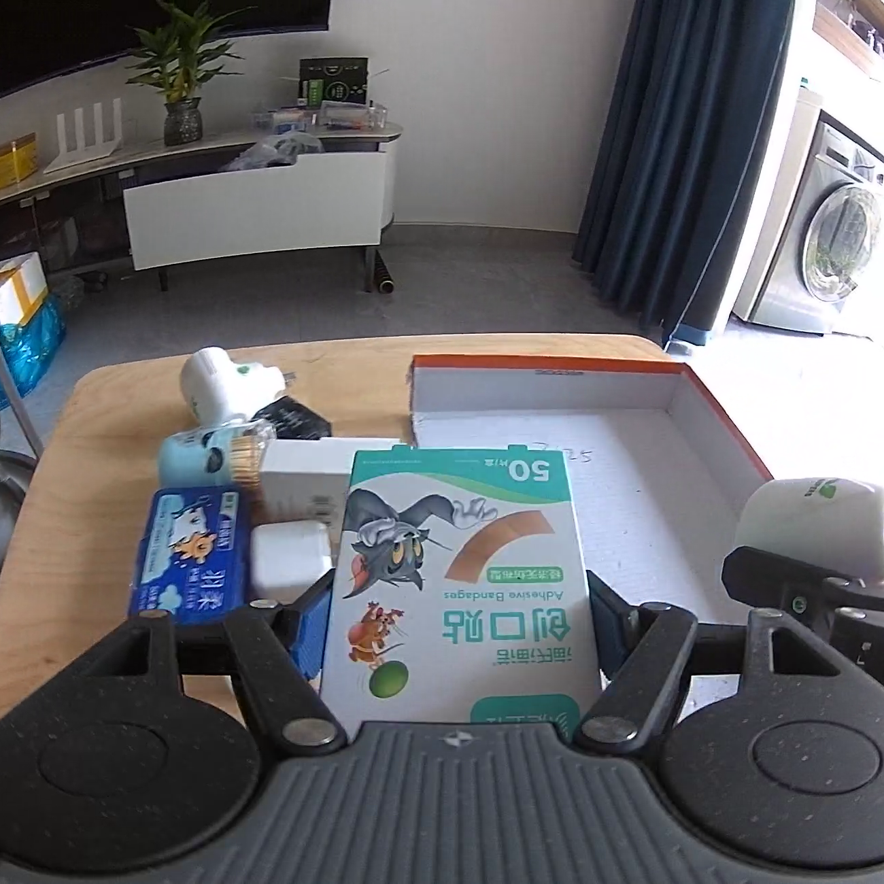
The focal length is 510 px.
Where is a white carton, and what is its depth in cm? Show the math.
Position in the image: (458, 615)
Endpoints: (332, 590), (587, 593)
Span in pixels = sqrt((587 - 332)^2 + (593 - 590)^2) = 255 px
Actual span: about 6.2 cm
Depth = focal length * actual span / span in pixels = 510 * 6.2 / 255 = 12.4 cm
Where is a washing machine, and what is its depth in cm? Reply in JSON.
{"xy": [829, 237], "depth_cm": 124.2}
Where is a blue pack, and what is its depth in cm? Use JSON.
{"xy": [194, 547], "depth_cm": 21.8}
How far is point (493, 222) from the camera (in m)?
1.51
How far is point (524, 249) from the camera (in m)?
1.57
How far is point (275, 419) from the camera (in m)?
0.30
